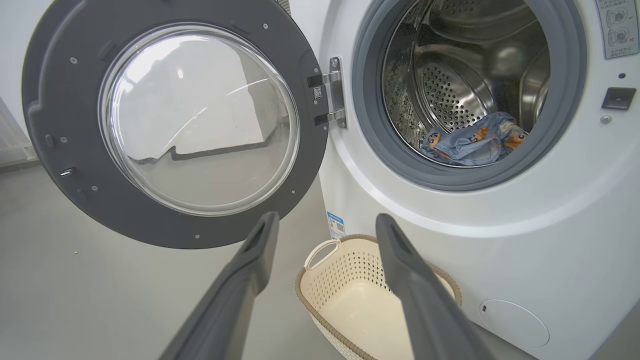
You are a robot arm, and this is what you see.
Point (462, 150) is at a depth of 18 inches.
The image puts point (418, 141) at a depth of 23 inches.
Weighing point (106, 180) against point (561, 210) for camera distance, the nearer is point (561, 210).
Of point (424, 205) and point (165, 273), the one with the larger depth is point (165, 273).
Point (417, 98) is at a depth of 27 inches.
Point (561, 210) lies at a distance from point (462, 150) of about 7 inches.
The Euclidean distance from point (165, 273) to point (418, 141) measures 32 inches.
